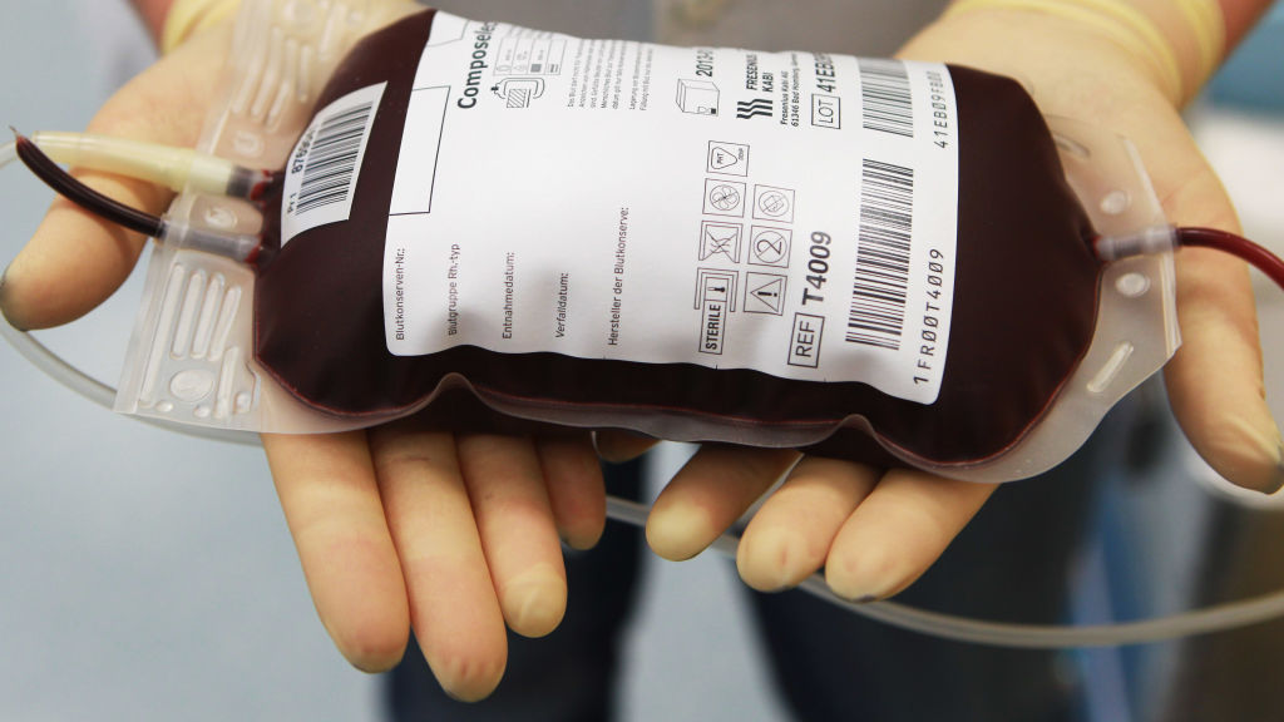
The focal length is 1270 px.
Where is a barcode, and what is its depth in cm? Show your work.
Location: (883, 256)
Endpoints: (874, 346), (889, 163)
Apparent span = sqrt((889 - 874)^2 + (346 - 163)^2) = 184 px
Real span ≈ 3.4 cm
Distance from the camera = focal length * real span / apparent span = 1270 * 3.4 / 184 = 23.5 cm
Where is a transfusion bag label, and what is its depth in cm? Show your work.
Location: (677, 208)
Endpoints: (395, 182), (954, 231)
Apparent span = sqrt((954 - 395)^2 + (231 - 182)^2) = 561 px
Real span ≈ 10.5 cm
Distance from the camera = focal length * real span / apparent span = 1270 * 10.5 / 561 = 23.8 cm
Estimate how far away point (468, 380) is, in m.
0.245
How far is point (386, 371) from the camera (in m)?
0.242
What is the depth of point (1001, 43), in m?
0.315
